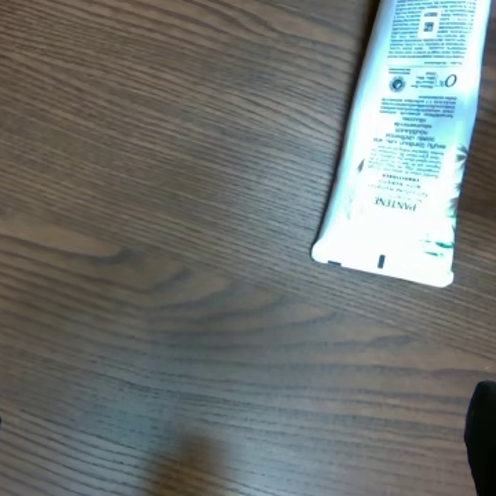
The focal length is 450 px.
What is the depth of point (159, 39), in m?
0.262
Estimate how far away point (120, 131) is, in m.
0.266
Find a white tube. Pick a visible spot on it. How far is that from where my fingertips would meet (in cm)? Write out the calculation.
Where the fingertips would meet: at (221, 408), depth ≈ 9.5 cm
White tube: at (386, 236), depth ≈ 23.9 cm
Ahead = object depth − fingertip depth = 23.9 − 9.5 = 14.4 cm
Right of the fingertips ≈ 8.7 cm
Down from the fingertips ≈ -4.1 cm
Distance = √(ahead² + right² + down²) = √(14.4² + 8.7² + (-4.1)²) = 17.3 cm
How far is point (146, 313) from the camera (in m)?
0.274
